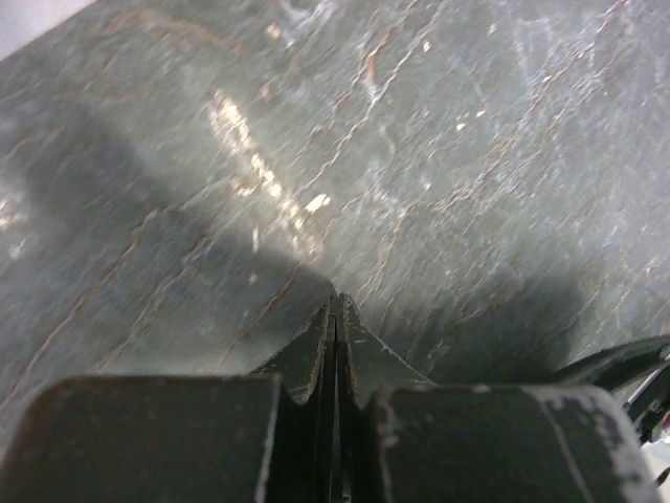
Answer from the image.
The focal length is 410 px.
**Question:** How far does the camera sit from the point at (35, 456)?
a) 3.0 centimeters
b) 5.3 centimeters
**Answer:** a) 3.0 centimeters

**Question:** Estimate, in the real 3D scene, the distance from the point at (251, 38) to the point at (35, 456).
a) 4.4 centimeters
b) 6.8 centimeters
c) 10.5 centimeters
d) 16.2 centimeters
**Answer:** c) 10.5 centimeters

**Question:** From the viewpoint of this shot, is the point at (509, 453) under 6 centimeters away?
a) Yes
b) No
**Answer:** a) Yes

